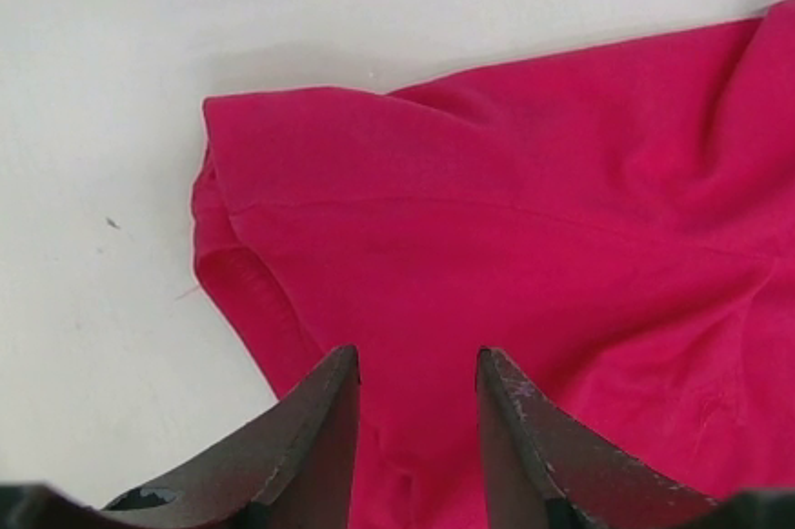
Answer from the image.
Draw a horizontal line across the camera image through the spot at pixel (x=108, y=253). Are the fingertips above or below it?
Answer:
below
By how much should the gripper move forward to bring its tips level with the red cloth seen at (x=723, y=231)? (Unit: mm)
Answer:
approx. 105 millimetres
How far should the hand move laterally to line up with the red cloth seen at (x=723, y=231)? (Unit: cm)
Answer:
11.9 centimetres right
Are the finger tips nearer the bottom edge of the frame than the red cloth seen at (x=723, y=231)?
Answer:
yes
